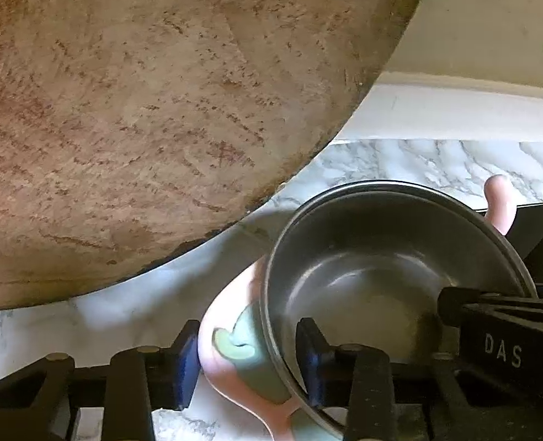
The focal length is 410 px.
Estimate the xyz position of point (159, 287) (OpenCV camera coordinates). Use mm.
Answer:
(-67, 40, 240)

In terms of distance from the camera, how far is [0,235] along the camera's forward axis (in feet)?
0.53

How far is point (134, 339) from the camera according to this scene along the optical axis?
217 mm

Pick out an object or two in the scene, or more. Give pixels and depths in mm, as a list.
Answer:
- round wooden board [100, 73]: 121 mm
- pink dish [238, 354]: 137 mm

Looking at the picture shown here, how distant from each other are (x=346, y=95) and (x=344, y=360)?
0.11m

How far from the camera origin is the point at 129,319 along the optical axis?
225mm

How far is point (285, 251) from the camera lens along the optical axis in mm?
166

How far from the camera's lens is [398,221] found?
18.6 centimetres

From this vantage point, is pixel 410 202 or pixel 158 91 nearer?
pixel 158 91

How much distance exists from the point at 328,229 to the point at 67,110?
0.12 meters

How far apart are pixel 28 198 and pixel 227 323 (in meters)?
0.10

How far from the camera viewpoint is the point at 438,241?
18.5cm

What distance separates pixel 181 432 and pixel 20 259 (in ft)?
0.40

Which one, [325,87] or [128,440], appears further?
[325,87]

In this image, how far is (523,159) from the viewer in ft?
1.17

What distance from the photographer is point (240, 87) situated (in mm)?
144

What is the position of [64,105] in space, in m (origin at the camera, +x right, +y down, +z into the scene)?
(-0.070, -0.040, 0.125)

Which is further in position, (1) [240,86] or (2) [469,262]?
(2) [469,262]
